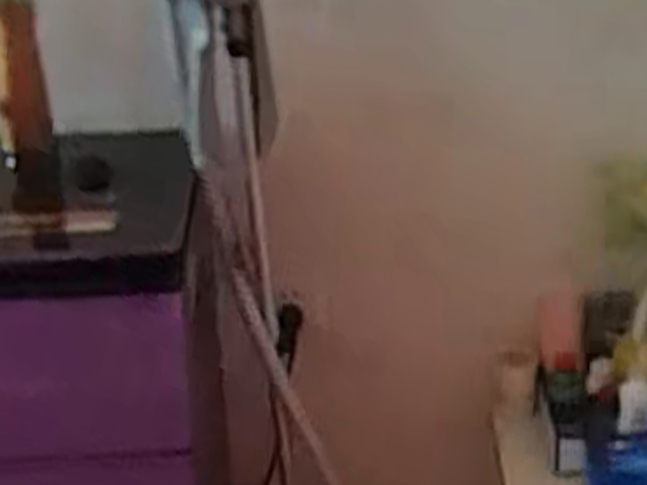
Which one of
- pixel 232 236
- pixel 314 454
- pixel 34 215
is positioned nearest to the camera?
pixel 34 215

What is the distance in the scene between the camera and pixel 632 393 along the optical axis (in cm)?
159.6

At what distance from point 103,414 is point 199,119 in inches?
13.86

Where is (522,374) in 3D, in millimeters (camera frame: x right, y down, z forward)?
(287, 190, 1729)

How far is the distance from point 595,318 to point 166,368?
2.294 ft

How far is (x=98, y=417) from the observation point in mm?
1383

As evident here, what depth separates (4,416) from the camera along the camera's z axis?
1400 mm

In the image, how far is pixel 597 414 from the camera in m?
1.69

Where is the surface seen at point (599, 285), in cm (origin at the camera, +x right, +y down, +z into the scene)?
(39.5, 6.1, 171.4)

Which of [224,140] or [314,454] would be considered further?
[314,454]

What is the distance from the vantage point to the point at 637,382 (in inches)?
62.28

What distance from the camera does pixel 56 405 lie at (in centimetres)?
138.9

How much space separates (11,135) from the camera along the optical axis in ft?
4.92

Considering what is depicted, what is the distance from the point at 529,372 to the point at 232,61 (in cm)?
65.6

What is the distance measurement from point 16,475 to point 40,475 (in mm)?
28

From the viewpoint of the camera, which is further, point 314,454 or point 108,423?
point 314,454

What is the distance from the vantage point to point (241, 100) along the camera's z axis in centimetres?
139.3

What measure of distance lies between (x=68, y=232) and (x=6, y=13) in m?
0.30

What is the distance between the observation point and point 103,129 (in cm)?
174.6

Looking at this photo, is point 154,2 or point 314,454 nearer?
point 154,2

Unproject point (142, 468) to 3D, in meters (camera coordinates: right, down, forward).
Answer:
(-0.208, 0.260, 1.405)

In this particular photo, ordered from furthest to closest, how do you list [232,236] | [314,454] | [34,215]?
[314,454]
[232,236]
[34,215]

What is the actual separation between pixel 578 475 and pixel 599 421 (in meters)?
0.10
